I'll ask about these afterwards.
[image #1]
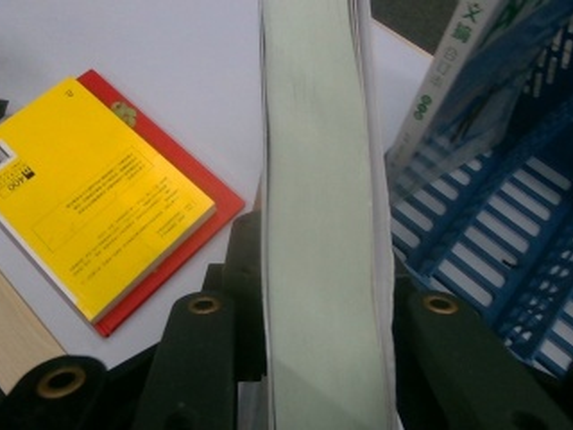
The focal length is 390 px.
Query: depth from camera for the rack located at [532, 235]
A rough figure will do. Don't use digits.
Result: Sixteen inches
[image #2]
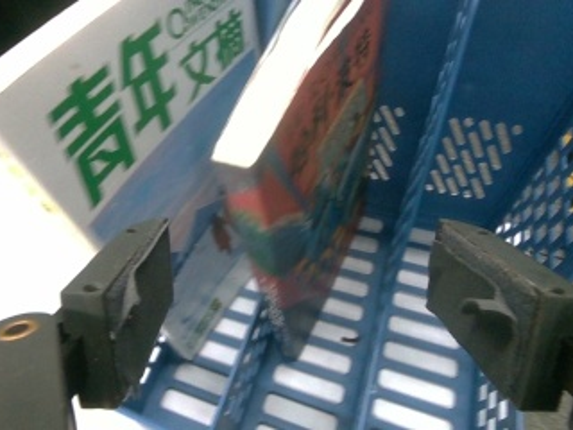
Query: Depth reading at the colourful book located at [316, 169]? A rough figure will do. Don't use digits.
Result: Eight inches
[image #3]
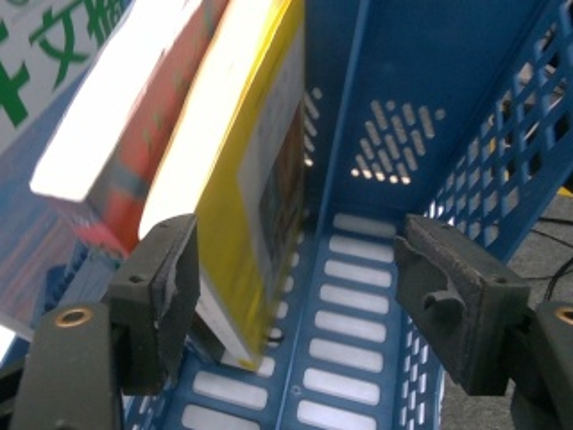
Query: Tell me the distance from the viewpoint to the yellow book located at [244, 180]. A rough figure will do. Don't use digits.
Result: Seven inches
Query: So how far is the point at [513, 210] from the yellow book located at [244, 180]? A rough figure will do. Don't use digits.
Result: Five inches
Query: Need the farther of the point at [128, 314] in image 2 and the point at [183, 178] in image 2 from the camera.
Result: The point at [183, 178] in image 2
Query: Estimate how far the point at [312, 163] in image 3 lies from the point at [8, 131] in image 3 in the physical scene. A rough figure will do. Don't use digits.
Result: Nine inches
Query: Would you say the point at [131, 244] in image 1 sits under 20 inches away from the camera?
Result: Yes
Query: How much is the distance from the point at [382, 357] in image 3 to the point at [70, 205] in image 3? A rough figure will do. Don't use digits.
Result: Eleven inches
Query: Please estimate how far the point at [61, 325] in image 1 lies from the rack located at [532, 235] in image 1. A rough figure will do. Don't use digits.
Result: Eighteen inches
